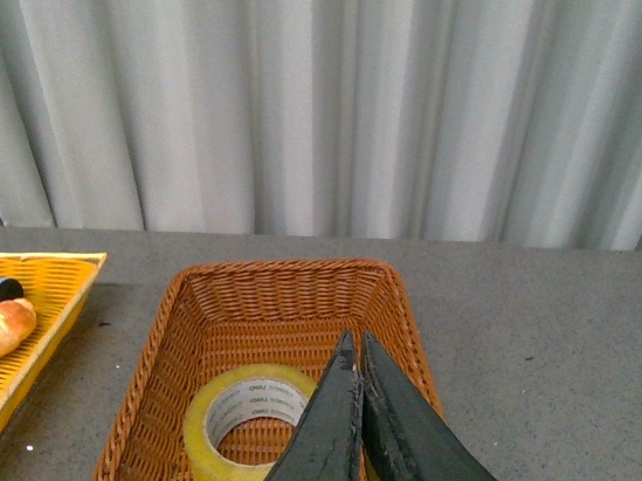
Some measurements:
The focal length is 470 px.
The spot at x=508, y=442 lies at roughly 0.410 metres from the camera.
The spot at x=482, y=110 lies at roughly 0.619 metres from the camera.
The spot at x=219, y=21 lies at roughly 0.559 metres from the camera.
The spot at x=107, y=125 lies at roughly 0.625 metres from the camera.
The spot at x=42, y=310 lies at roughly 0.536 metres from the camera.
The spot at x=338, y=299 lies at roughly 0.531 metres from the camera.
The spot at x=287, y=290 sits 0.523 metres from the camera.
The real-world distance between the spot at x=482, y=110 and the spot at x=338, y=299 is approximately 0.319 metres.
